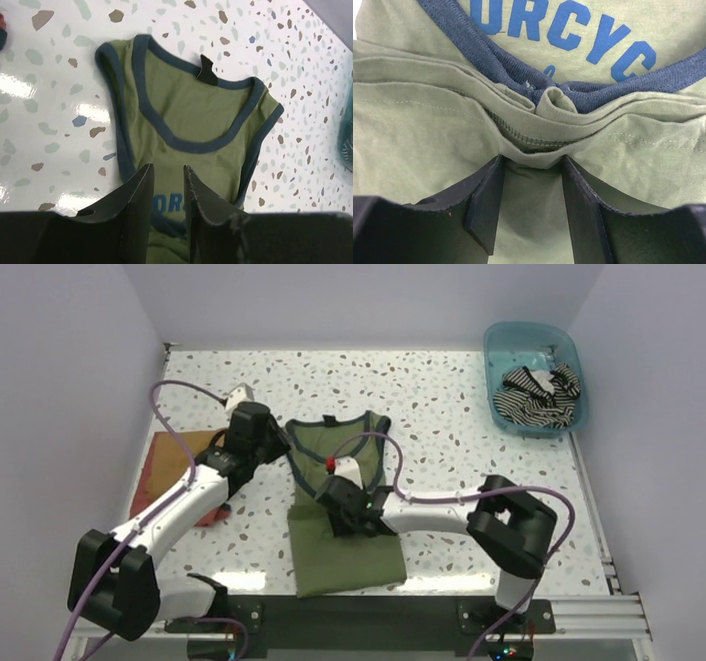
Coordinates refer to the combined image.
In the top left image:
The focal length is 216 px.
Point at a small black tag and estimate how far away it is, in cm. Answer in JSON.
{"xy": [207, 71], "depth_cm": 32.2}
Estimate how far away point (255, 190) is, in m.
0.391
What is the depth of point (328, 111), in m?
0.511
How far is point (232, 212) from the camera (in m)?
0.071
